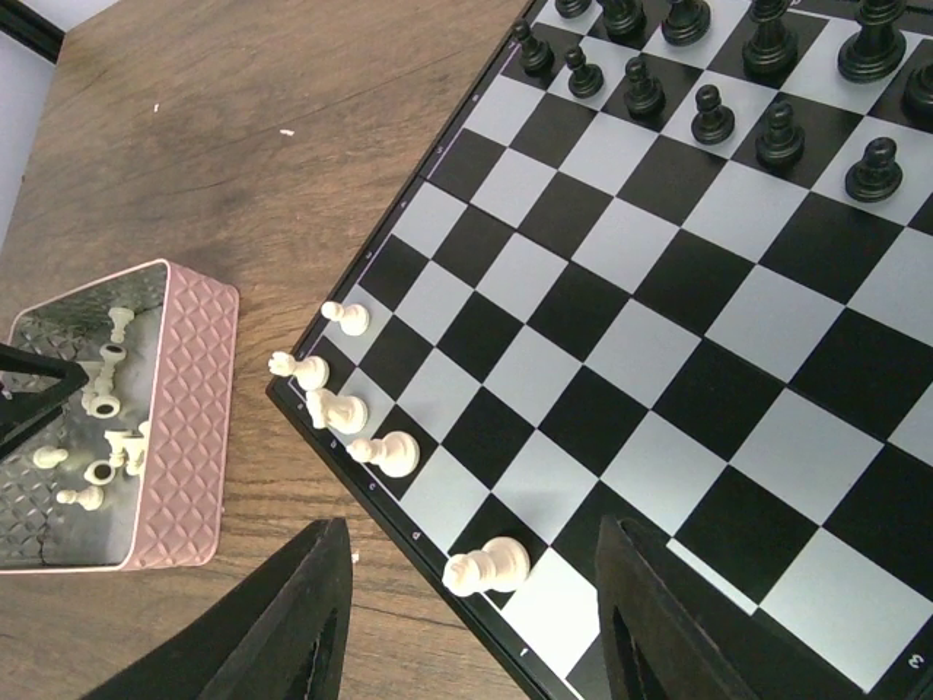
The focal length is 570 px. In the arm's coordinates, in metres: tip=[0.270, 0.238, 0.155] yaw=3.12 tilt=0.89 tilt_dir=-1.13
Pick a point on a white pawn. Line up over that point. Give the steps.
White pawn: at (484, 566)
Where the gripper would land: (644, 549)
Offset right in the image ~ -0.047 m
Offset up in the image ~ -0.005 m
Image right, in the arm's axes = (cos(yaw), sin(yaw)) = (cos(3.12), sin(3.12)) = (-1.000, 0.022)
Image up, in the arm's axes = (-sin(yaw), cos(yaw)) = (-0.022, -1.000)
Move = offset right * image right + offset up * image up = -0.047 * (-1.000, 0.022) + (-0.005) * (-0.022, -1.000) = (0.047, 0.004) m
Target = tip + move = (0.270, 0.238) + (0.047, 0.004) = (0.317, 0.242) m
Distance to move = sqrt(0.047**2 + 0.004**2) = 0.047 m
Lined up before the move (within 0.02 m)? 0.047 >= 0.02, so no
